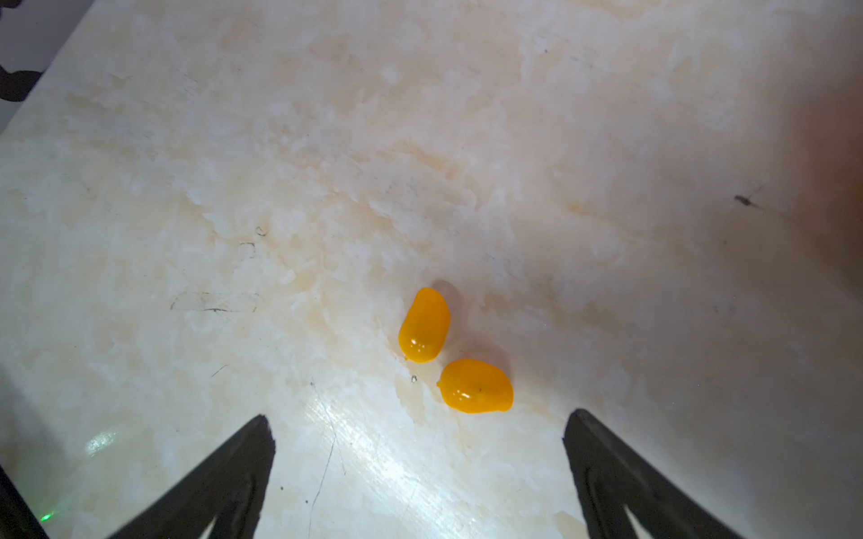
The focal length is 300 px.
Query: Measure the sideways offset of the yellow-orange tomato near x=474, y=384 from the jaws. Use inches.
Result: Right 1.1 in
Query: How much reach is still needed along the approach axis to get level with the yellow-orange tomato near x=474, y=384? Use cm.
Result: 5.2 cm
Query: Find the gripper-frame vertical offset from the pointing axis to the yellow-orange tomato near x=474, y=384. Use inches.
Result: Down 1.4 in
